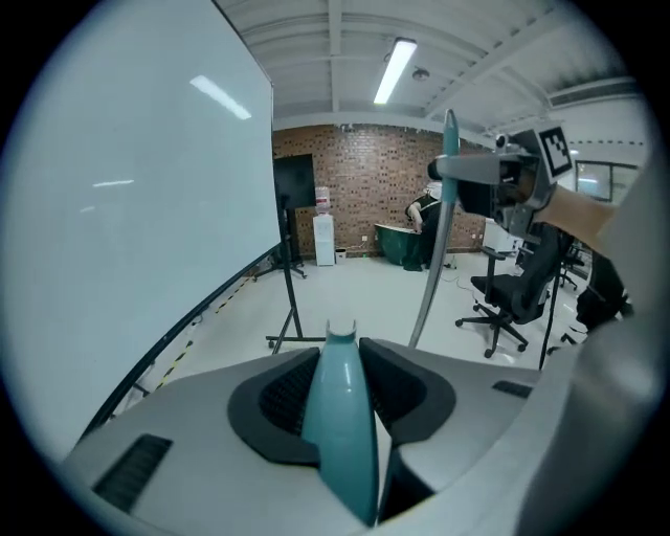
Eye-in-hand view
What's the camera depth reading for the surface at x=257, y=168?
0.52 m
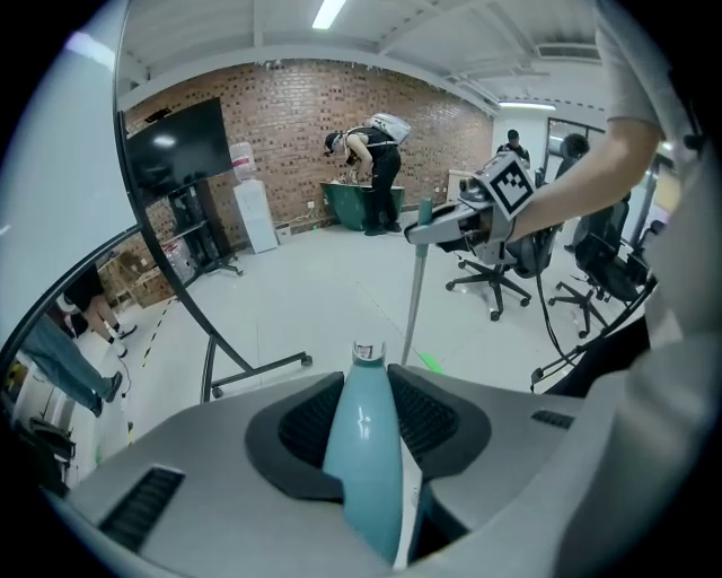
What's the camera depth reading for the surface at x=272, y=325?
1.00 m
